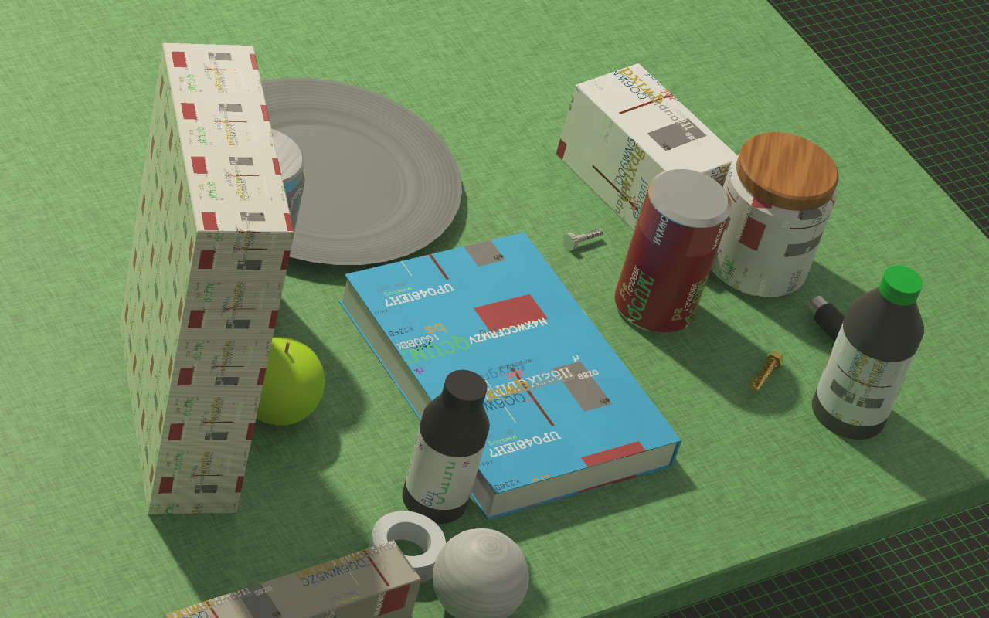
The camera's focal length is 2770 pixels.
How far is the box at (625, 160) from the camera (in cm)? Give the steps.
True span: about 10.2 cm
Edge pixels: (595, 192), (681, 103)
Span in pixels = sqrt((681 - 595)^2 + (192 - 103)^2) = 124 px
Depth = focal length * true span / span in pixels = 2770 * 10.2 / 124 = 227.9 cm
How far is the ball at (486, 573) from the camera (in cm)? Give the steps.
True span: about 6.5 cm
Edge pixels: (433, 573), (528, 573)
Span in pixels = 528 - 433 = 95 px
Depth = focal length * true span / span in pixels = 2770 * 6.5 / 95 = 189.5 cm
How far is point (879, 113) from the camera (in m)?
3.934
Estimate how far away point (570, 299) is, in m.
2.151
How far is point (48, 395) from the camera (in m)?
2.006
